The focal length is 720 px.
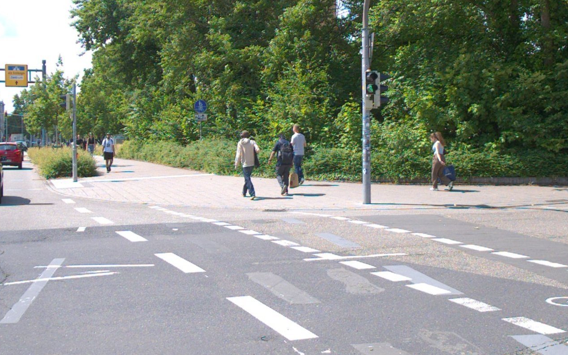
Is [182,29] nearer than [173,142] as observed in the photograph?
Yes

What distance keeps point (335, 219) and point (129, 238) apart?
14.0 ft

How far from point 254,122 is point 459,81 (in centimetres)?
894

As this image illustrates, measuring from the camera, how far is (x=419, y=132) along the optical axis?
26131mm

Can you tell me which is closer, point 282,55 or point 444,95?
point 444,95

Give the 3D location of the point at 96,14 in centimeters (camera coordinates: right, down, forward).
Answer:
(-1243, -1028, 4700)

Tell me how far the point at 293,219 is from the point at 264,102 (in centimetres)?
1559

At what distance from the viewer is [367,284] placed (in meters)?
7.59

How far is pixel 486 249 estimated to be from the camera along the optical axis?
33.1ft

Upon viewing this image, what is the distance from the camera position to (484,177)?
2279 centimetres

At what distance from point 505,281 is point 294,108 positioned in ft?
60.5

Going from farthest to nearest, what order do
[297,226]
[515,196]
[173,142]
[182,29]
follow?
[173,142], [182,29], [515,196], [297,226]

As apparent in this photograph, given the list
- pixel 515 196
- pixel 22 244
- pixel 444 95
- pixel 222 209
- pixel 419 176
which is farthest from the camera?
pixel 444 95

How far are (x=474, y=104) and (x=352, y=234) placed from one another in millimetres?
13086

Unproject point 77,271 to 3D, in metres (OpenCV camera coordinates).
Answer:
(-2.35, 1.02, 8.16)

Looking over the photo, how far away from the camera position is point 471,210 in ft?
53.3

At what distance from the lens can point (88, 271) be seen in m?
8.32

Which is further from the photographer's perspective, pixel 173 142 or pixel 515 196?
pixel 173 142

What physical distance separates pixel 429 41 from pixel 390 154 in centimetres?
611

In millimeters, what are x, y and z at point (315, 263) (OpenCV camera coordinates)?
(379, 980, 8699)

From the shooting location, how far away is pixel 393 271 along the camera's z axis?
829 centimetres

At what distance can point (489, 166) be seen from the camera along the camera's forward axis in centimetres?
2284

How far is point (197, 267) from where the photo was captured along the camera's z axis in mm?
8457
